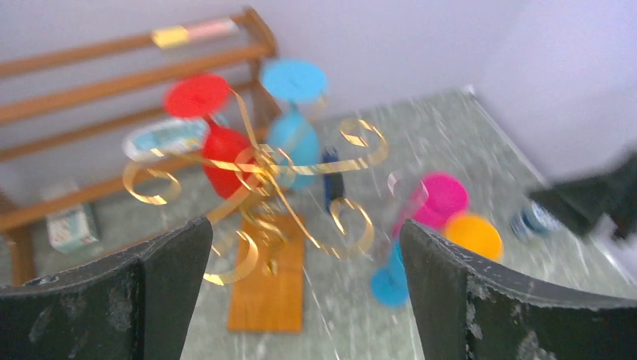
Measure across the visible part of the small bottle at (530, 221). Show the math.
Real span ≈ 6.1 cm
Opposite edges: (521, 211), (544, 235)
Apparent span = √((544 − 521)² + (235 − 211)²) = 33 px
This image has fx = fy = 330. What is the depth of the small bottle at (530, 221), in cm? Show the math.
Distance = focal length × real span / apparent span = 330 × 6.1 / 33 = 61.0 cm
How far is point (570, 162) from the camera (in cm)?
73.6
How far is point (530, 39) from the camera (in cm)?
74.3
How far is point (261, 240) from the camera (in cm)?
60.1
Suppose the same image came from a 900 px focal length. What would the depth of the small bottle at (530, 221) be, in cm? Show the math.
Distance = focal length × real span / apparent span = 900 × 6.1 / 33 = 166.4 cm
